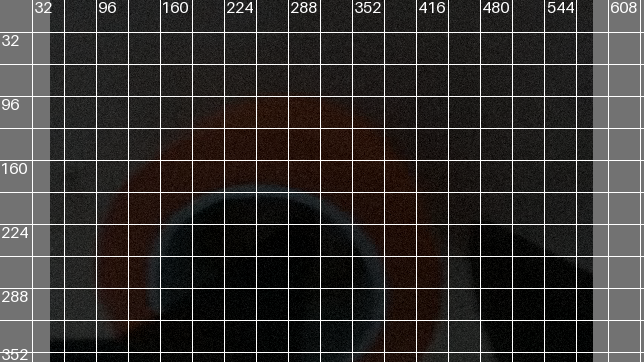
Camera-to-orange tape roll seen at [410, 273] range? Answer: 76 millimeters
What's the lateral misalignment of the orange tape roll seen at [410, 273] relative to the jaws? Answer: 1 millimeter to the right
